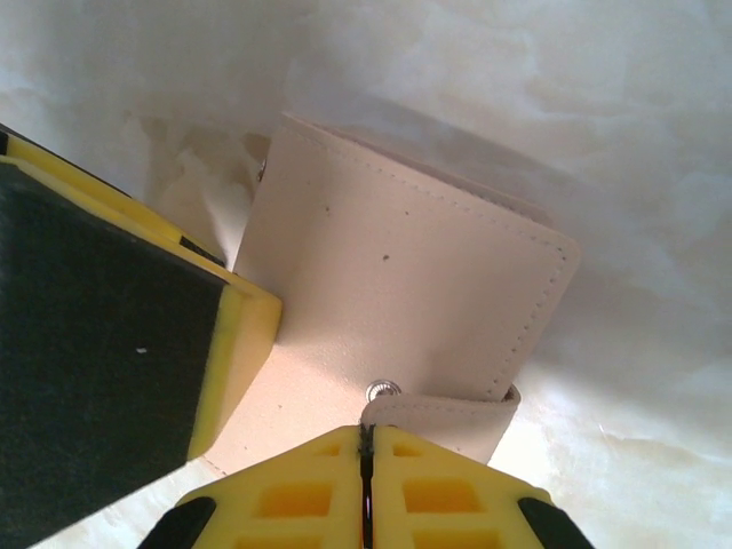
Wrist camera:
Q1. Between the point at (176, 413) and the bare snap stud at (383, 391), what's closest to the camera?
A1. point at (176, 413)

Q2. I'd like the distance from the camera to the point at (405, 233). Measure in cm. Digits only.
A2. 10

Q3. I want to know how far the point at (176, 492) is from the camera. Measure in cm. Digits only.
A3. 17

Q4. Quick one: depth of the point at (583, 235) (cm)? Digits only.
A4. 11

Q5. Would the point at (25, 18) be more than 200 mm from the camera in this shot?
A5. no

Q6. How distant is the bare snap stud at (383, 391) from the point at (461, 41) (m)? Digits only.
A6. 0.09

